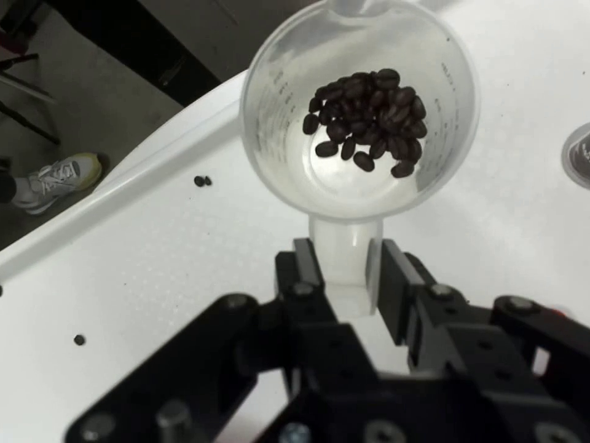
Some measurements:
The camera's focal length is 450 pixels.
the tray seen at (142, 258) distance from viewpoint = 383 mm
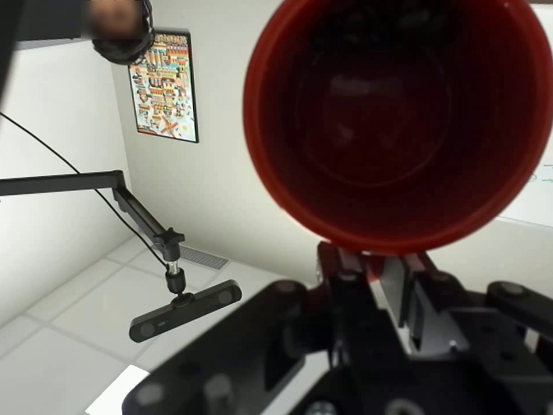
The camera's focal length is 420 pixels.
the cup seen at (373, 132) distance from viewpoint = 181 mm
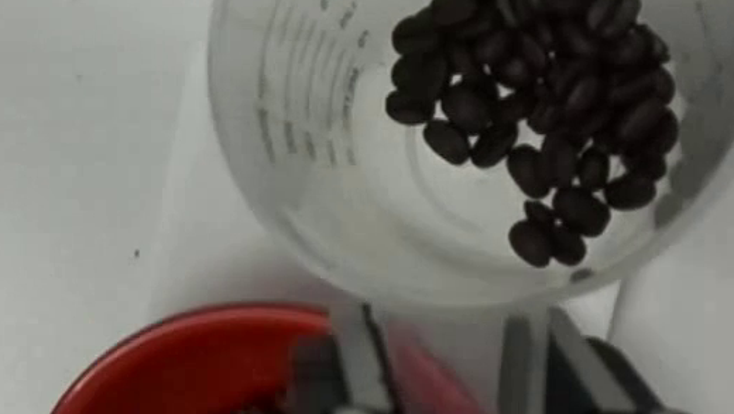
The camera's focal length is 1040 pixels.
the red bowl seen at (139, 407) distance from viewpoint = 310 mm
